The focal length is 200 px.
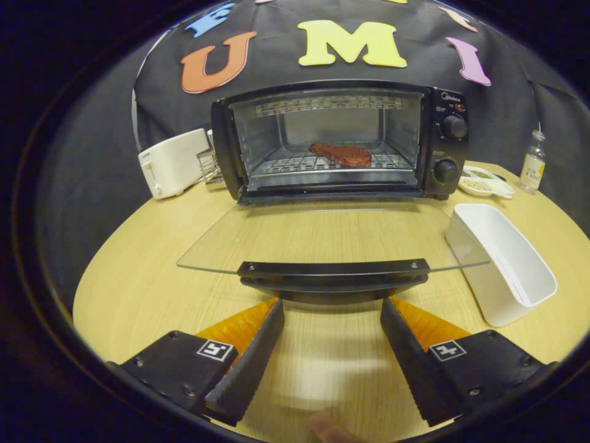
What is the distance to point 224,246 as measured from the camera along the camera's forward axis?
0.790 feet

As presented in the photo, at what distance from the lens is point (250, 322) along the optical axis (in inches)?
4.27

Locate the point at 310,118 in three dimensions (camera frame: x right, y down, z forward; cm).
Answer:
(2.3, -28.0, 41.0)

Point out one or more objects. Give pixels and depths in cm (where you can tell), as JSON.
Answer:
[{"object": "white rectangular bin", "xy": [508, 264]}, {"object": "small white dish", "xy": [482, 183], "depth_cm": 25.7}, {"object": "black handle", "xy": [334, 277], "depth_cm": 12.2}, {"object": "white toaster", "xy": [172, 163]}, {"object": "black toaster oven", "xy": [339, 138], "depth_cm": 42.1}, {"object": "small bottle", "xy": [532, 163]}]

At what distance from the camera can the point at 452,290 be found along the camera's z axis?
5.00 inches

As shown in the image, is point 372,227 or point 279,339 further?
point 372,227

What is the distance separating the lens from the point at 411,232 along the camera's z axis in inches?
8.12

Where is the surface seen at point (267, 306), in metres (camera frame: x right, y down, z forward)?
(-0.023, 0.071, 0.133)

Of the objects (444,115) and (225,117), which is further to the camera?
(225,117)

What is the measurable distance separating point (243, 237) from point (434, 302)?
0.752 ft

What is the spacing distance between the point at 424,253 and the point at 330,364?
155 mm

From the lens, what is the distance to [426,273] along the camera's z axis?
0.107 meters

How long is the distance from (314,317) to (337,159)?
0.804 ft

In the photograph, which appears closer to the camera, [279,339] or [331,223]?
[279,339]

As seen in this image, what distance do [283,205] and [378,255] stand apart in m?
0.177

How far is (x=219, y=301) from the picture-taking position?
0.167m

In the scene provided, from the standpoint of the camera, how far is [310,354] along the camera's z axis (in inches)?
4.36

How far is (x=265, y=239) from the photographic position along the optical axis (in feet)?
0.790
